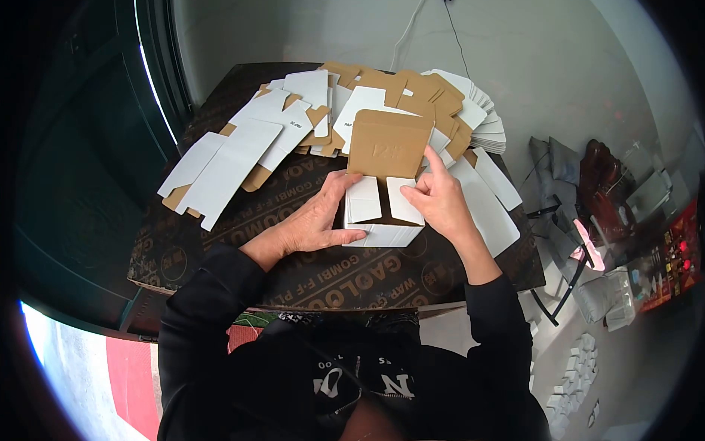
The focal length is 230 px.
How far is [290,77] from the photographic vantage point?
1.645 feet

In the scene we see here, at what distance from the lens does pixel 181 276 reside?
298 millimetres

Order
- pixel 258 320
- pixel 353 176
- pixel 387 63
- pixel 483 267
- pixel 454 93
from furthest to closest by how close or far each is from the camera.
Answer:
pixel 258 320, pixel 387 63, pixel 454 93, pixel 353 176, pixel 483 267

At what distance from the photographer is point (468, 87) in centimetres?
46.0

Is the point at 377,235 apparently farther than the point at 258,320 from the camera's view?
No

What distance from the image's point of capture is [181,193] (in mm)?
348

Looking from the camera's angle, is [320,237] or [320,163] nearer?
[320,237]

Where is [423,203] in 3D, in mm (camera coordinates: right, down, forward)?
(96, -23, 302)

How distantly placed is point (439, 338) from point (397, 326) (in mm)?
514

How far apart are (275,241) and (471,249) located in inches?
10.45

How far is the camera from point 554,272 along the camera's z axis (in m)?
1.283

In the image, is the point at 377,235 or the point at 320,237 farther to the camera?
the point at 377,235

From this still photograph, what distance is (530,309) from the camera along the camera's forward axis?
3.671 feet

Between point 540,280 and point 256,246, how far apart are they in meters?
0.586

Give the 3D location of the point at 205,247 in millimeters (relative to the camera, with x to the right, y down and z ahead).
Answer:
(-247, 44, 328)

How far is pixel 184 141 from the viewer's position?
16.88 inches

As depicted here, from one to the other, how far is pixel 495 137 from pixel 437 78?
8.99 inches

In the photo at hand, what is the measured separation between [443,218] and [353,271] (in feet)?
0.535

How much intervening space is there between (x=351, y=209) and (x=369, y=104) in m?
0.266

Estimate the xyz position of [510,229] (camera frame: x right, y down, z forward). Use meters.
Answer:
(0.337, 0.019, 0.407)

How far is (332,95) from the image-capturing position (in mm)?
498

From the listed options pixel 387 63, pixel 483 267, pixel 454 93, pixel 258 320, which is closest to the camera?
pixel 483 267

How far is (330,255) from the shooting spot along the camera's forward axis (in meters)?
0.368
